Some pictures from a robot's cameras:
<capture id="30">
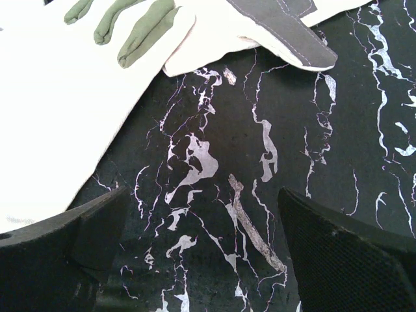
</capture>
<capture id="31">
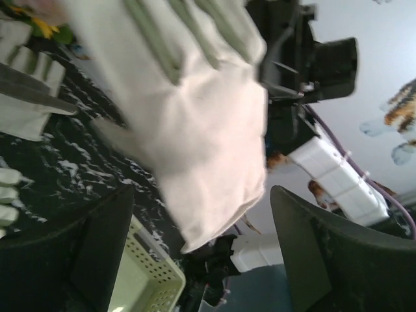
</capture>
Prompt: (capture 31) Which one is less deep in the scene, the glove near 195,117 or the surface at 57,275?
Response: Pretty sure it's the surface at 57,275.

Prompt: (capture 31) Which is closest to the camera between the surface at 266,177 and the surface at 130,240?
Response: The surface at 130,240 sits closer.

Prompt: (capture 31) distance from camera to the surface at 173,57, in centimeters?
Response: That's 14.3 centimeters.

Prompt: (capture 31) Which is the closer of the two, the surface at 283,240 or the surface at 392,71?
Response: Should be the surface at 283,240.

